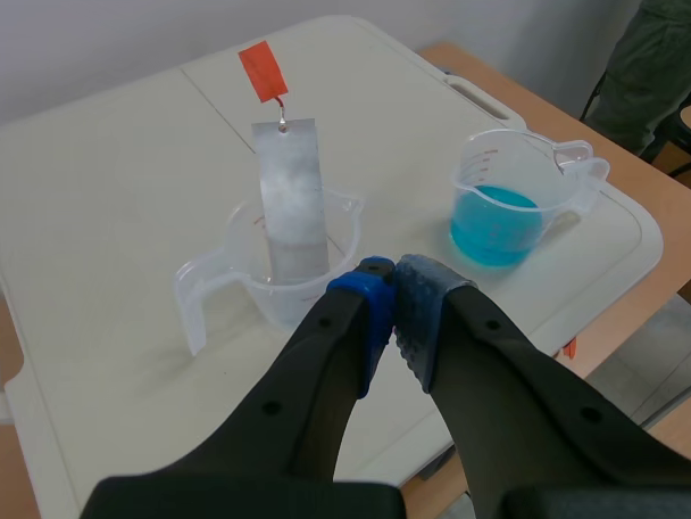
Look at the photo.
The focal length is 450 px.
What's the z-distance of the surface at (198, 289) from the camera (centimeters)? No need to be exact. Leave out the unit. 30
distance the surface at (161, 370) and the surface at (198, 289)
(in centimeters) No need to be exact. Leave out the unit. 8
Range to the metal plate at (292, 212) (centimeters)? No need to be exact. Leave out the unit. 33
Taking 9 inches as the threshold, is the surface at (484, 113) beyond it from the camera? yes
